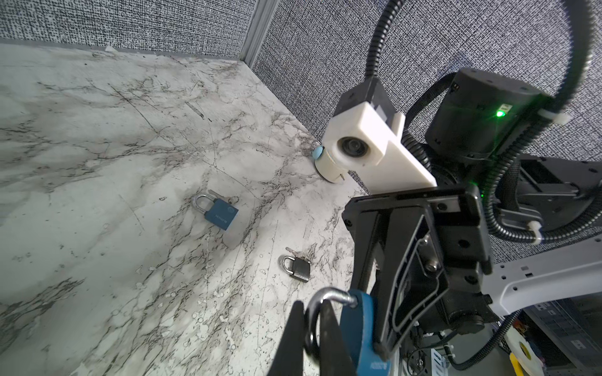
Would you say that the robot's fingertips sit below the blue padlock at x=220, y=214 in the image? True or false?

True.

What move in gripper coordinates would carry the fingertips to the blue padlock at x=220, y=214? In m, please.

The hand-frame displacement from the fingertips to the blue padlock at x=220, y=214 is 0.127 m to the left, 0.076 m down and 0.200 m forward.

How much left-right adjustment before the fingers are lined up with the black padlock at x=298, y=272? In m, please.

0.016 m to the left to line up with the black padlock at x=298, y=272.

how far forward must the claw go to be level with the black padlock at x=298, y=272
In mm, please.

183 mm or so.

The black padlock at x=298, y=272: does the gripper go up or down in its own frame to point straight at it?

To aim directly at the black padlock at x=298, y=272, the end effector must shift, in its own frame, down.

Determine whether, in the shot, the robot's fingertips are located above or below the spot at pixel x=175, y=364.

The robot's fingertips appear above the spot at pixel x=175, y=364 in the shot.

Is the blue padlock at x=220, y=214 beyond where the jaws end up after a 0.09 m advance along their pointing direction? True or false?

True

